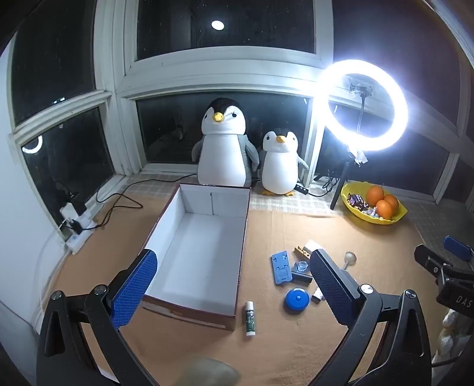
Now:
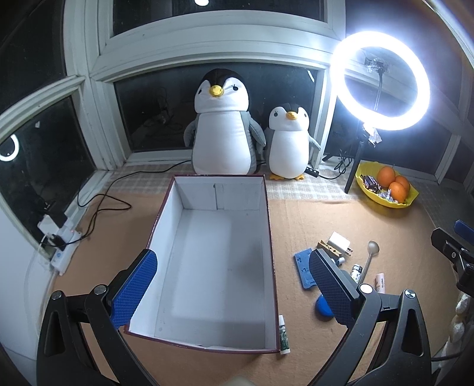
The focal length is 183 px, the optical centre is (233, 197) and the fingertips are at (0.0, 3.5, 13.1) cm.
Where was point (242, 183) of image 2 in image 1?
[233, 193]
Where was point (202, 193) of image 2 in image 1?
[201, 199]
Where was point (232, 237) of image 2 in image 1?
[221, 238]
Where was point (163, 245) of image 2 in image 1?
[164, 237]
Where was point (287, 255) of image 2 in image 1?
[265, 255]
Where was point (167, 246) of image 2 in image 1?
[166, 240]
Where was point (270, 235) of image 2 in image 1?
[244, 236]
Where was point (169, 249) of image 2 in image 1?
[168, 243]
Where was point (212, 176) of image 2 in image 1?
[209, 186]
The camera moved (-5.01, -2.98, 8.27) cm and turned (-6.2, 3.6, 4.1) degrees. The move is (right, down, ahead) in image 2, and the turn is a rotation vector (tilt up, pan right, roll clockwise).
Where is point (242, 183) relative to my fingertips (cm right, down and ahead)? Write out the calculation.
Same point in image 1: (233, 193)
Lens distortion: small
Corrected for the turn = (233, 193) rotated by (6.2, -3.6, -4.1) degrees = (220, 173)
Shift in x = 220 - 242 = -22 px
Pixels from centre = 220 - 233 = -13 px
Depth = (focal length * move right - pixels from centre * move ahead) / shift = (183 * (-5.01) - (-13) * 8.27) / (-22) = (-916.83 - (-107.51)) / (-22) = -809.32 / (-22) = 36.8 cm
Right of the camera = (x - centre x) * depth / focal length = (242 - 233) * 36.8 / 183 = 1.8 cm
Down from the camera = (y - centre y) * depth / focal length = (183 - 197) * 36.8 / 183 = -2.8 cm
Offset = (right, down, depth) - fingertips = (1.8, -2.8, 36.8) - (0.0, 3.5, 13.1) = (1.8, -6.3, 23.7) cm
If I closed now, would that point be between the fingertips? no
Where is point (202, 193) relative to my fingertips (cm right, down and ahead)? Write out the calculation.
Same point in image 1: (201, 199)
Lens distortion: small
Corrected for the turn = (201, 199) rotated by (6.2, -3.6, -4.1) degrees = (188, 182)
Shift in x = 188 - 202 = -14 px
Pixels from centre = 188 - 233 = -45 px
Depth = (focal length * move right - pixels from centre * move ahead) / shift = (183 * (-5.01) - (-45) * 8.27) / (-14) = (-916.83 - (-372.15)) / (-14) = -544.68 / (-14) = 38.9 cm
Right of the camera ≈ -6.7 cm
Down from the camera ≈ -1.0 cm
Offset = (right, down, depth) - fingertips = (-6.7, -1.0, 38.9) - (0.0, 3.5, 13.1) = (-6.7, -4.5, 25.8) cm
If I closed now, would that point be between the fingertips? no
